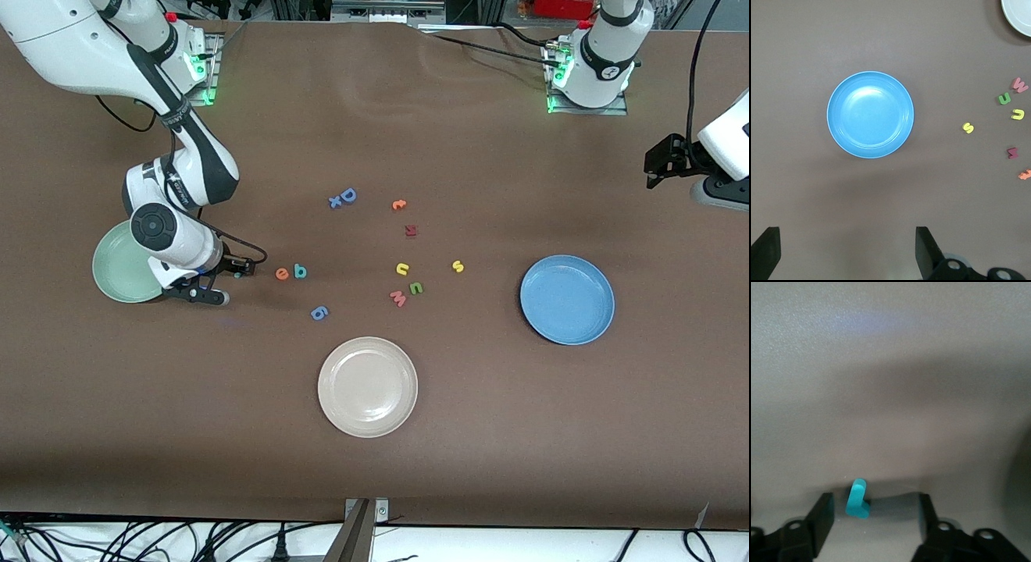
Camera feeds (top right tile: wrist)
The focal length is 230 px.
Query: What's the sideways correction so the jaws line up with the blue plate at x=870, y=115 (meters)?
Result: 0.025 meters right
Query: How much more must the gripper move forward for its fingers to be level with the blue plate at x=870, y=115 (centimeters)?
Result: 38.6 centimeters
